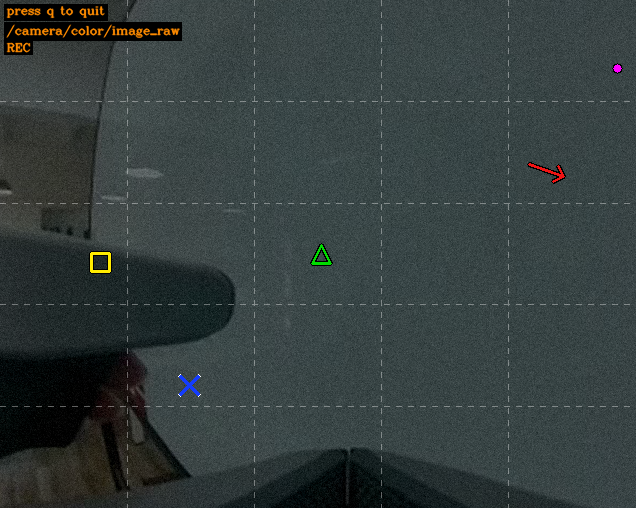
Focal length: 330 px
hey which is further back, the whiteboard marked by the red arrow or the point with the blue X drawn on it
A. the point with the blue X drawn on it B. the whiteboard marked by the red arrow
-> A
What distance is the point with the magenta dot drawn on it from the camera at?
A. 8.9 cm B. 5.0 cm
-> A
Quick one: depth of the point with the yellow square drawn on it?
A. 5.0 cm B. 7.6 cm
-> B
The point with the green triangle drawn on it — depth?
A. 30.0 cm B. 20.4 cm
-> B
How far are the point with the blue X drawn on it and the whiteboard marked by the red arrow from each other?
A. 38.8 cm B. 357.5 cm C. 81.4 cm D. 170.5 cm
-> A
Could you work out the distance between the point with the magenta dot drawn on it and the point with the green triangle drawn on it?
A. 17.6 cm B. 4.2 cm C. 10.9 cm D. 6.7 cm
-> A
